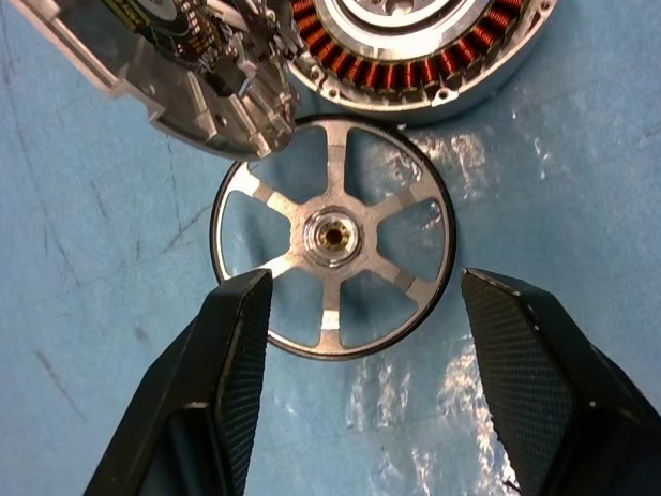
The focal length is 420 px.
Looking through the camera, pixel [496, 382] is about 8.6 cm away.
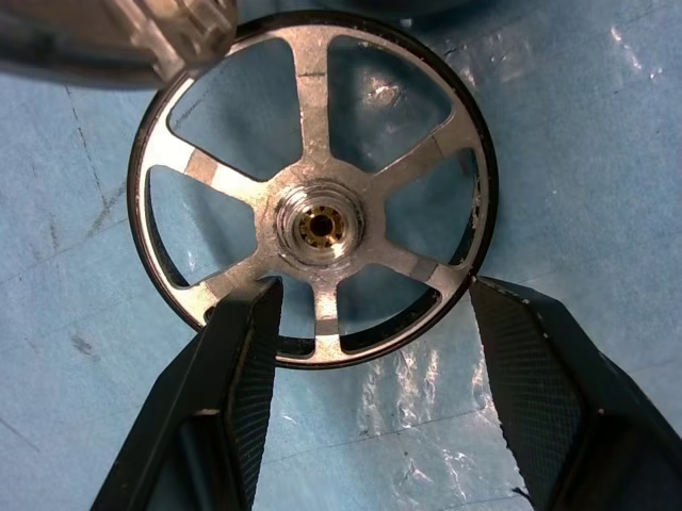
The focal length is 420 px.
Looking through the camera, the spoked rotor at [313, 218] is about 10.4 cm away.
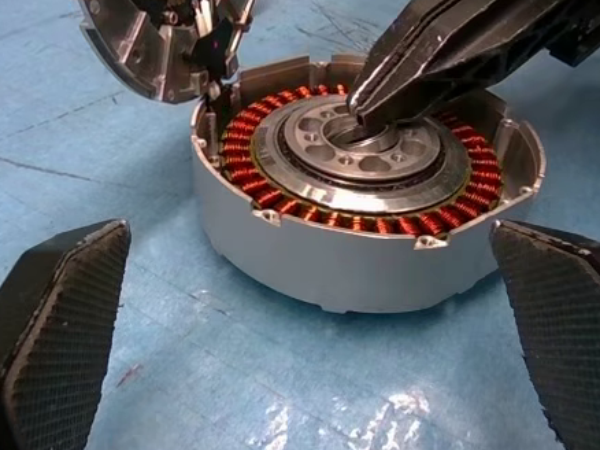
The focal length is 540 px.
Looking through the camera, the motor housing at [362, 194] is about 13.4 cm away.
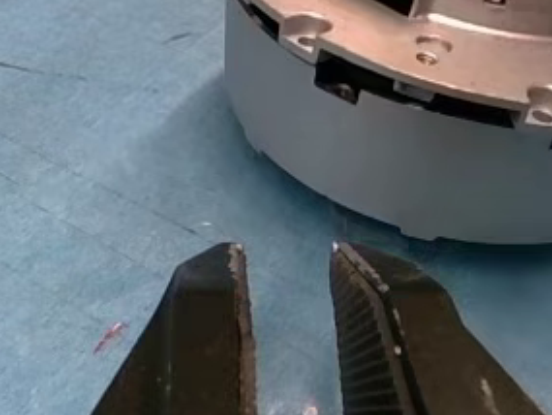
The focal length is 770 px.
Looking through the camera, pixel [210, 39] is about 18.4 cm away.
